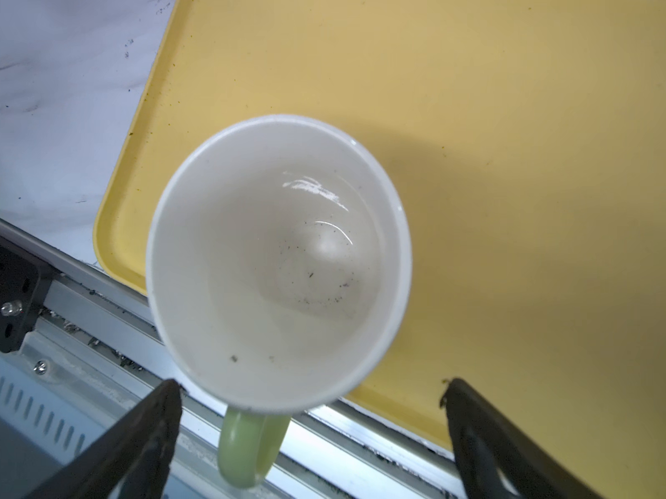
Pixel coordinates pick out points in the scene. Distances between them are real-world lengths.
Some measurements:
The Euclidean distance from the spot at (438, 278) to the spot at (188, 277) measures 14.0cm.
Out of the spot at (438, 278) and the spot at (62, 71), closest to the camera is the spot at (438, 278).
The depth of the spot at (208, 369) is 8.6cm.
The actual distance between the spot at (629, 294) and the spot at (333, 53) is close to 22.0cm.
